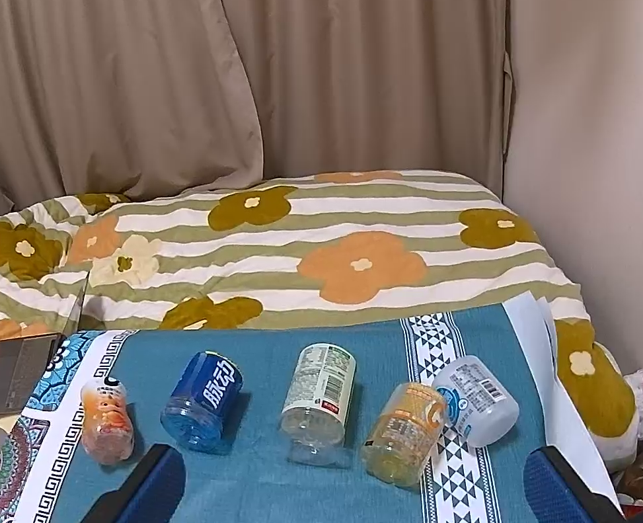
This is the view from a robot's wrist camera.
In three-dimensional space, how far apart are pixel (x=573, y=376) and pixel (x=267, y=508)?
Around 48.3 cm.
Quick one: depth of pixel (x=600, y=98)?
Around 80.0 cm.
Tell me the distance from the viewpoint to pixel (x=267, y=508).
Around 31.2 cm.
Find the distance between pixel (x=23, y=164) and pixel (x=353, y=289).
Around 154.6 cm.
Pixel (x=225, y=88): less than 200 cm from camera?
Yes.
So how far away from us is pixel (x=573, y=376) in this picture?
Around 51.1 cm.
